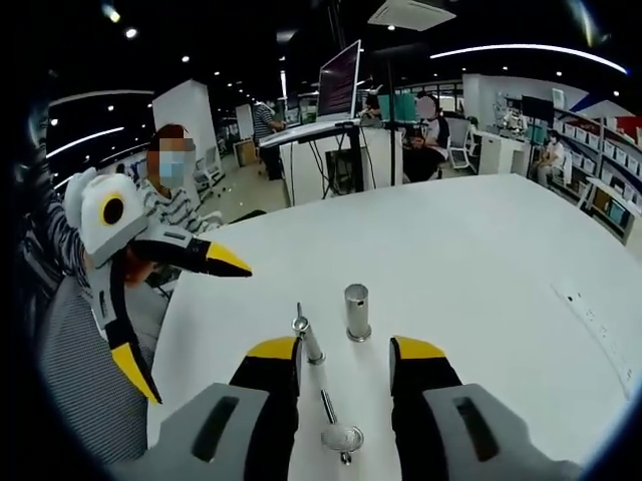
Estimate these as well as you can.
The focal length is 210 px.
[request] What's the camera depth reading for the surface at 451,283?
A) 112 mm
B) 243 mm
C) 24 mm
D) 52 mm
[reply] B)
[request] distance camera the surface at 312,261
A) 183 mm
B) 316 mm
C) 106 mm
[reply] B)
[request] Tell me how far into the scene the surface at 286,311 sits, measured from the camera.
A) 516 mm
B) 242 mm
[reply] B)
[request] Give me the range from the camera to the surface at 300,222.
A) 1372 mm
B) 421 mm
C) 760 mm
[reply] B)
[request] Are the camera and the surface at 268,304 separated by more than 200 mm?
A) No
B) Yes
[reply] B)
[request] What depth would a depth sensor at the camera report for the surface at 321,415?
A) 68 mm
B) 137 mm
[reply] B)
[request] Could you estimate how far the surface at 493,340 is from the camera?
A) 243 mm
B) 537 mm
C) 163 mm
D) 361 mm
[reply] C)
